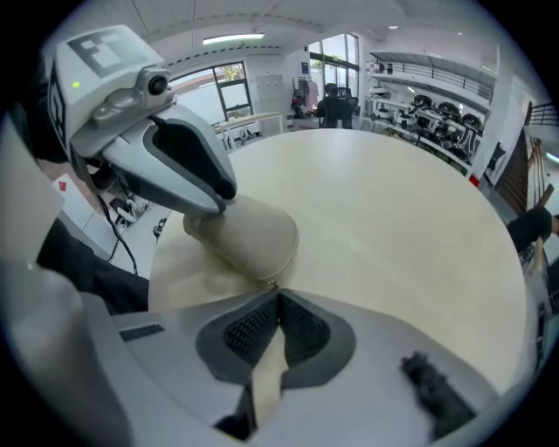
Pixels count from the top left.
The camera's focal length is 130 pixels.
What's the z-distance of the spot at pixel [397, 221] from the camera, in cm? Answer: 15.9 centimeters
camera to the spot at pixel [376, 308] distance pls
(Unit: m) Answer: 0.097 meters
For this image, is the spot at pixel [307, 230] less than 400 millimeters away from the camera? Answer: Yes
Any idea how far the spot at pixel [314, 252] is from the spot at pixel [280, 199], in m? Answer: 0.112 meters
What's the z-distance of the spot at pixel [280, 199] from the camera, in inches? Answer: 8.7 inches
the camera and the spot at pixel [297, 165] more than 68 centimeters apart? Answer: No
